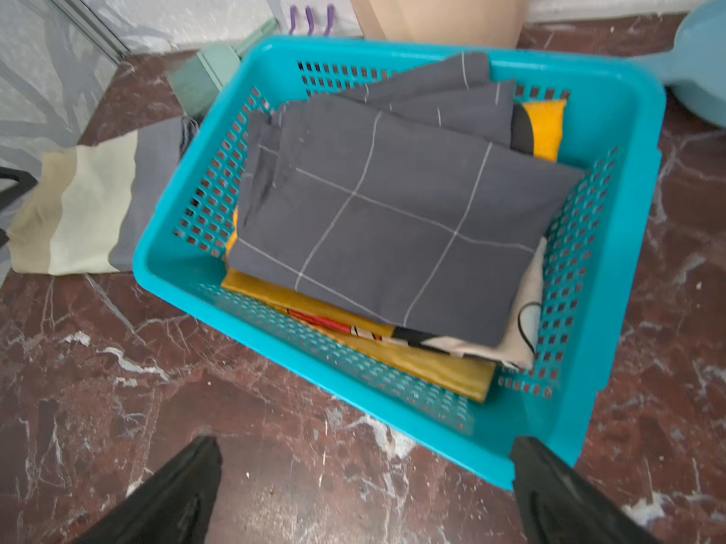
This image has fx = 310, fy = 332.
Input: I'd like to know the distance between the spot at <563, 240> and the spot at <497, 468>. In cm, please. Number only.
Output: 16.3
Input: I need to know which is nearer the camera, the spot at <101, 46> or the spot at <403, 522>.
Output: spot at <403, 522>
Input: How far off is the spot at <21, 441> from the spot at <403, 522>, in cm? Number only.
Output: 48.5
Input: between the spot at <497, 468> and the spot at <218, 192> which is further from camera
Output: spot at <218, 192>
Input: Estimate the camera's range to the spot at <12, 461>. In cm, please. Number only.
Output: 38.2
